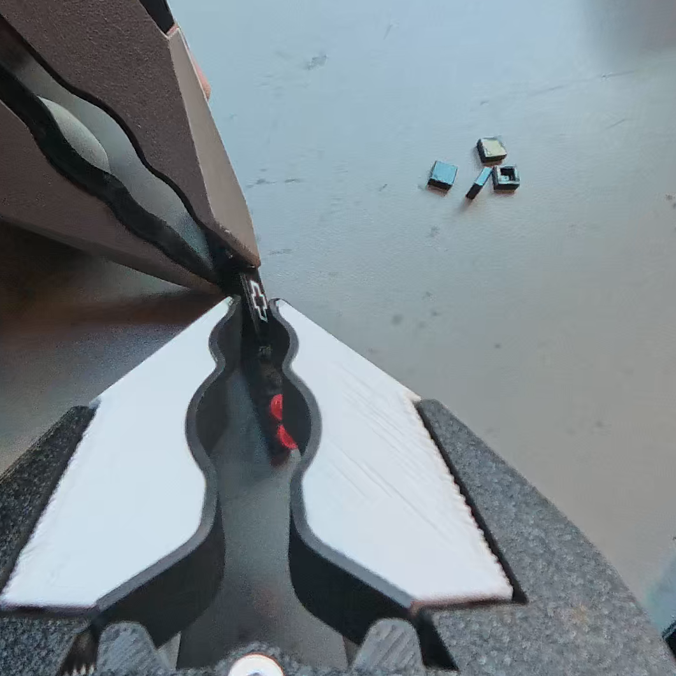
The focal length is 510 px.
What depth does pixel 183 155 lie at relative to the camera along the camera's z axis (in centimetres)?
12.5

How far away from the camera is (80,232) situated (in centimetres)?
12.8

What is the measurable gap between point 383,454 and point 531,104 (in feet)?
0.548

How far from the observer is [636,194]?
7.78 inches

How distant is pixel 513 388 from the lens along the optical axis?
16.8 centimetres

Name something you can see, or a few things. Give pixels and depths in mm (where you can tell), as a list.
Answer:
- thin black beam [261,344]
- grey table [510,341]: 173 mm

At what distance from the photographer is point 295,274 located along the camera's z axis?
0.549ft

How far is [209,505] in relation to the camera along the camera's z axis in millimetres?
72

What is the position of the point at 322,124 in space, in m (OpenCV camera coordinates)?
(-0.008, -0.075, 0.187)

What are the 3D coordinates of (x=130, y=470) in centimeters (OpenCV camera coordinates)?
(-3.3, 2.1, 7.6)

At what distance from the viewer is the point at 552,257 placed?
7.27 inches

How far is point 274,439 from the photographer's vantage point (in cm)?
15.0
